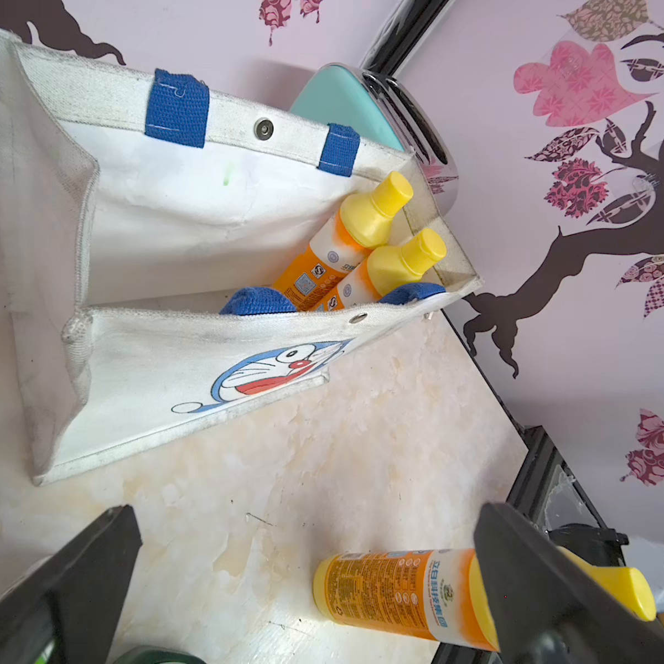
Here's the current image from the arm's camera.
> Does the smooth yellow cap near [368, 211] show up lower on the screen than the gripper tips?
No.
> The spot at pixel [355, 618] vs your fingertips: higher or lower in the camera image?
The spot at pixel [355, 618] is lower in the camera image.
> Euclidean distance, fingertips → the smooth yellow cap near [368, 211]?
That's about 10.9 in.
